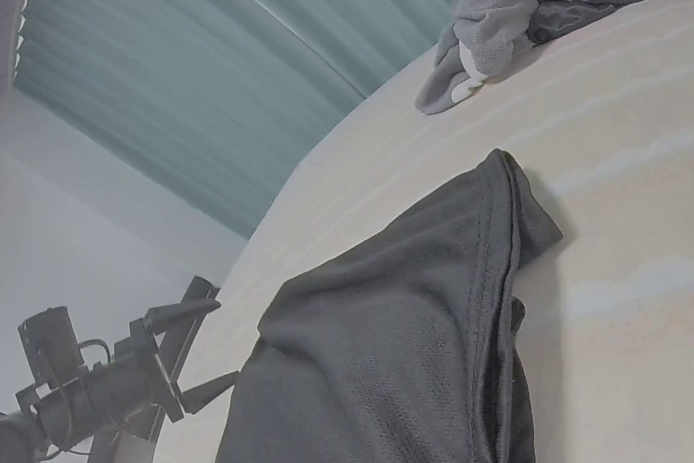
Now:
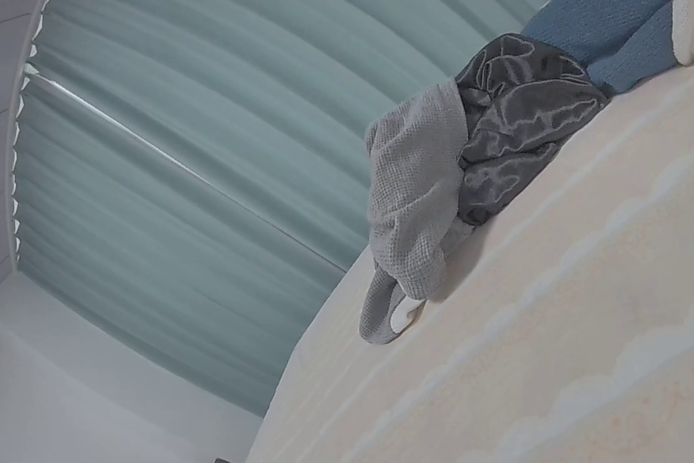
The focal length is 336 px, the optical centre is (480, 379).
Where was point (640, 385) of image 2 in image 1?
[628, 93]
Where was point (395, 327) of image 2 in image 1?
[454, 98]
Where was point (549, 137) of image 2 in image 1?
[611, 0]
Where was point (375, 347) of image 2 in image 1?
[427, 115]
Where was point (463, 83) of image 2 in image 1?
out of view
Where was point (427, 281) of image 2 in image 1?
[498, 60]
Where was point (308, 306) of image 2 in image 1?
[318, 127]
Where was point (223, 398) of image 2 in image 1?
[210, 216]
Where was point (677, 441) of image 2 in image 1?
[641, 105]
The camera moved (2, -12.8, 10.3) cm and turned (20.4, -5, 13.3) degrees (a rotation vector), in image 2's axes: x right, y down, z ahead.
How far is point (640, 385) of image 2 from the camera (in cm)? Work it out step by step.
In image 1: (628, 93)
Lens distortion: too large to triangulate
Depth by eye: about 9.8 cm
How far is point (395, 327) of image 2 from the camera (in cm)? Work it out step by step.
In image 1: (454, 98)
Lens distortion: too large to triangulate
Depth by eye: about 28.7 cm
